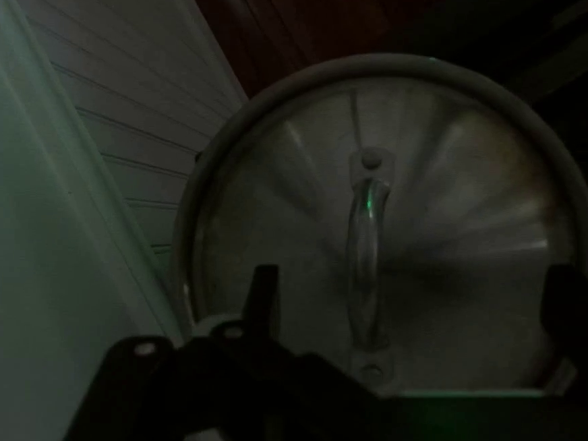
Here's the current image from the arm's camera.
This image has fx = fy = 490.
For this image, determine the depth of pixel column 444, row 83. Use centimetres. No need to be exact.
20 centimetres
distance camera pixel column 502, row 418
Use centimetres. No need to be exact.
9 centimetres
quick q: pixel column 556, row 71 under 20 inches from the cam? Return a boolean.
True
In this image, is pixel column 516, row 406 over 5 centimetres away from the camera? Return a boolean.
True
